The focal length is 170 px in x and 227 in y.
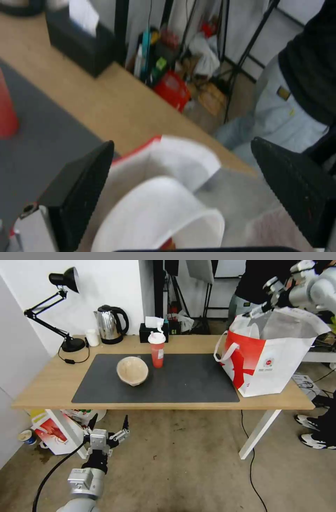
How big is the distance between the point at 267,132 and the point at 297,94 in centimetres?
18.1

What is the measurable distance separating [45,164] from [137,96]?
336 mm

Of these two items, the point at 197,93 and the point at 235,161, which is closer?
the point at 235,161

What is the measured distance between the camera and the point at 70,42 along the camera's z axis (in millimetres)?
582

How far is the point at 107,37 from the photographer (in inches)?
24.06

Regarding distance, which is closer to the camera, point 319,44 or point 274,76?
point 319,44

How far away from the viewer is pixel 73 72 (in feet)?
1.988

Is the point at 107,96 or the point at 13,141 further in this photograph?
the point at 107,96

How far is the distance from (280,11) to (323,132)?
1908 mm

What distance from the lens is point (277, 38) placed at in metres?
2.309

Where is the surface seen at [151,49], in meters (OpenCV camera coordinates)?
(-0.110, -0.371, 1.082)

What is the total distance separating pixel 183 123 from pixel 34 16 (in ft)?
2.237

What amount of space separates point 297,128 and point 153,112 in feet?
2.093

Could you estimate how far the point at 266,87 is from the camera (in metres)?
0.828

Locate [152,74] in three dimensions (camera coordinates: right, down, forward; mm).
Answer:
(-96, -234, 1013)

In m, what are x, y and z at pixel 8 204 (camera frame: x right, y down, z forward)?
(-0.358, 0.129, 0.376)

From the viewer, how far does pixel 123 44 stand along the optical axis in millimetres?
853

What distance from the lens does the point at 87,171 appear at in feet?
0.281

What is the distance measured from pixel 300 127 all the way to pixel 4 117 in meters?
1.031

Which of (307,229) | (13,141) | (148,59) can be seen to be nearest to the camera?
(307,229)

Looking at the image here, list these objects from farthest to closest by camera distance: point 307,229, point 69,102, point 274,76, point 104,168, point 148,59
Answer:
point 148,59, point 274,76, point 69,102, point 104,168, point 307,229

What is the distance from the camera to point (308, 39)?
0.685 meters

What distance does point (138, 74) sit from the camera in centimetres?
99.1
